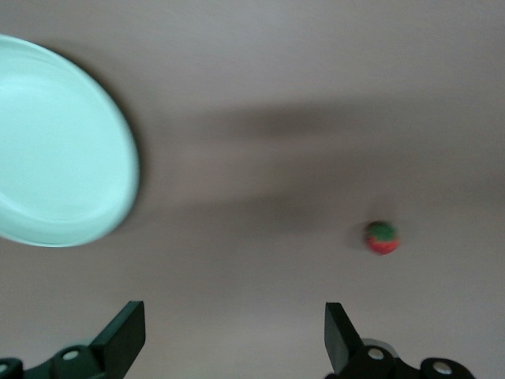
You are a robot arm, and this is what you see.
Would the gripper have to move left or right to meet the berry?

Right.

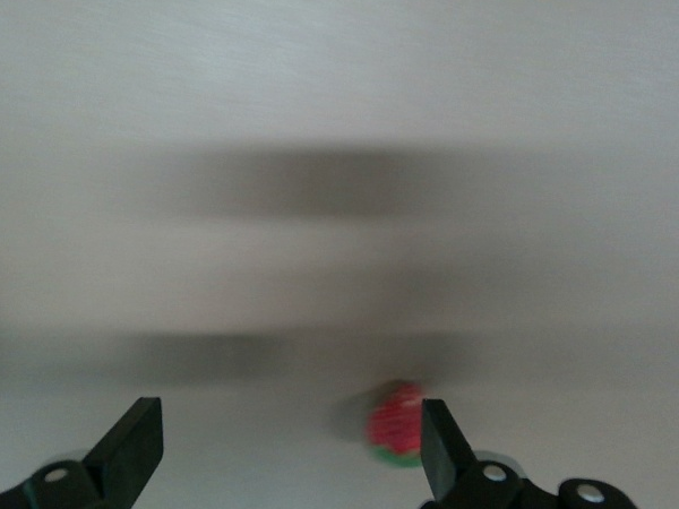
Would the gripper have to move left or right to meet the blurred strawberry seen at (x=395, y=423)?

Right.

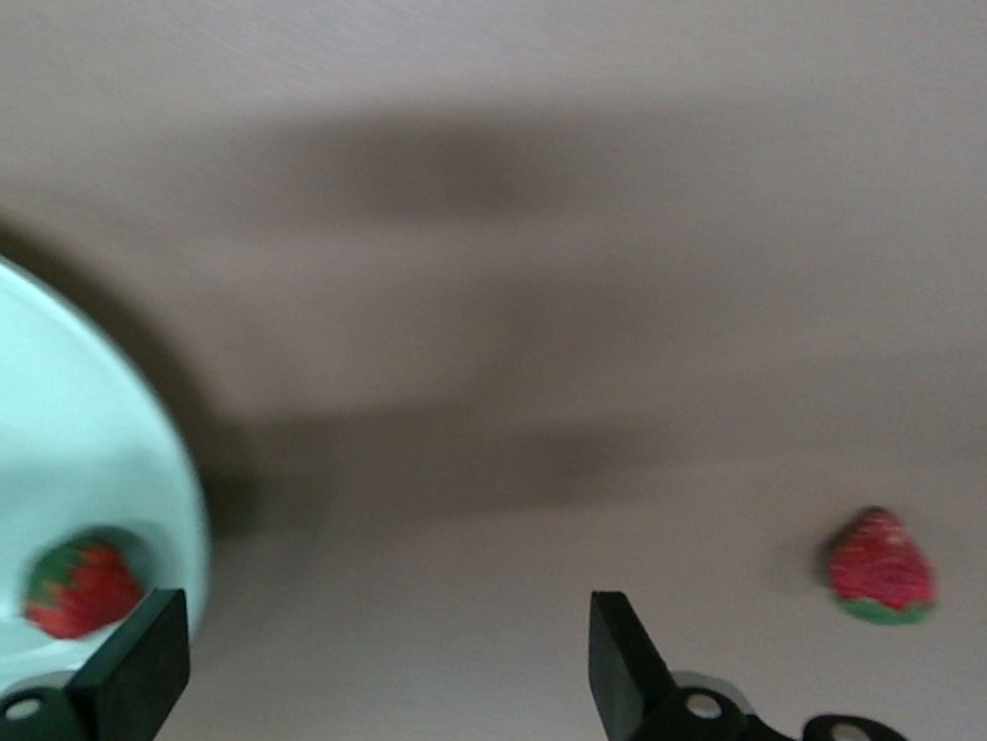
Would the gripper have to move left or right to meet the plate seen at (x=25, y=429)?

Left.

